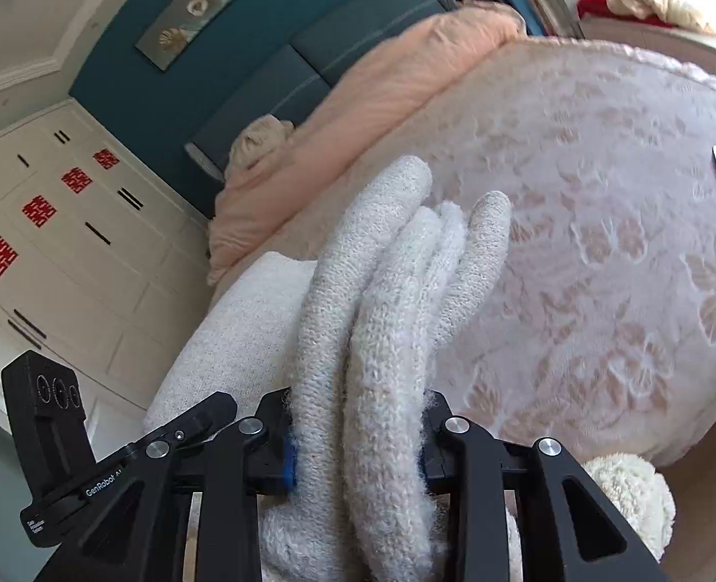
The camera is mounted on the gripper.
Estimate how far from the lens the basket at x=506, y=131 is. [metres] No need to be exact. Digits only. can't see any basket
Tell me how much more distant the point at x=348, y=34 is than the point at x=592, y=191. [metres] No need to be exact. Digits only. 1.0
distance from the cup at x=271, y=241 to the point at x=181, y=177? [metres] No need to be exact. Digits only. can't see any cup
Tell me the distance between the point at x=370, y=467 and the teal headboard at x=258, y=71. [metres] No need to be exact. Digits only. 2.0
